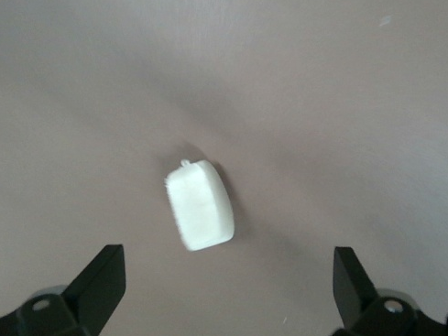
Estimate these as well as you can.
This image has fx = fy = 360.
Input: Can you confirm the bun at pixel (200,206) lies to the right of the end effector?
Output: No
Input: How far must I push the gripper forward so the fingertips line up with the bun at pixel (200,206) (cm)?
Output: Looks like 9.6 centimetres.
